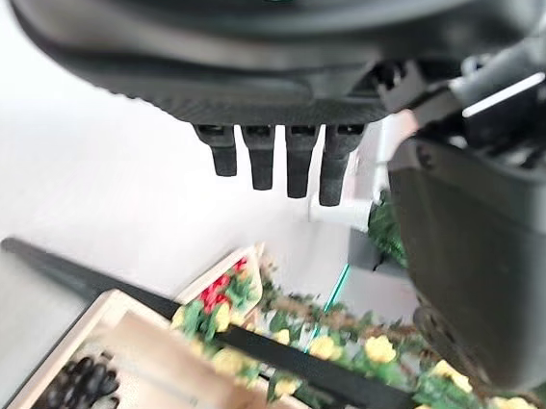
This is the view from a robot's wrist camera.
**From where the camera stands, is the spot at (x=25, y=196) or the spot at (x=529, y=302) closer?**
the spot at (x=529, y=302)

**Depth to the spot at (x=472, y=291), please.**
70 millimeters

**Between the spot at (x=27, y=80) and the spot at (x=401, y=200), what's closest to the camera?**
the spot at (x=401, y=200)

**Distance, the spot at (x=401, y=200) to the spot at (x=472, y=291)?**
28 millimeters

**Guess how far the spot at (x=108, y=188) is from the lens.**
789 millimeters

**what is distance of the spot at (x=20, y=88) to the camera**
592 millimeters

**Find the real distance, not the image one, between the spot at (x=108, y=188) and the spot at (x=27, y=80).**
284 millimeters

